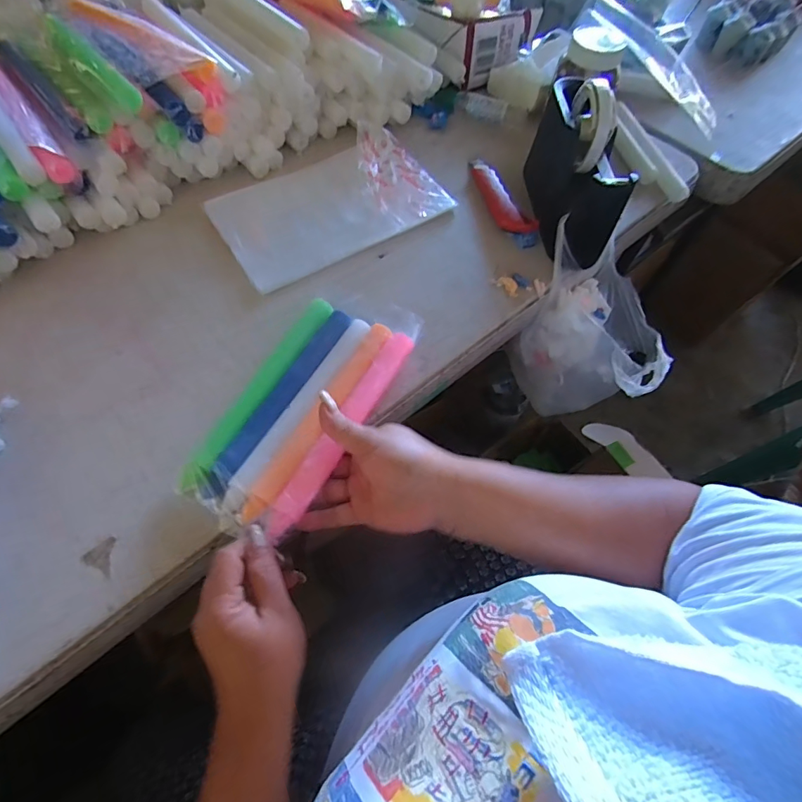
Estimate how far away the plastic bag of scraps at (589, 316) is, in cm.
55.2
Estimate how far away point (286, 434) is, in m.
0.373
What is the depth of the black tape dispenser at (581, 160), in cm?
49.3
